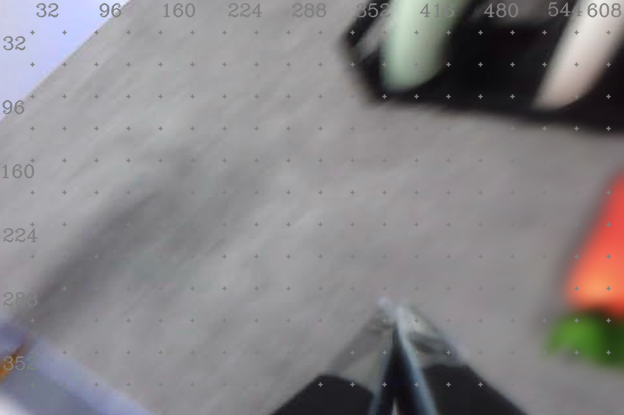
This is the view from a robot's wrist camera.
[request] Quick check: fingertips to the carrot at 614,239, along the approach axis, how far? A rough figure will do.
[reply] 230 millimetres.
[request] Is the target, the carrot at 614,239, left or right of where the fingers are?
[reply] Right.
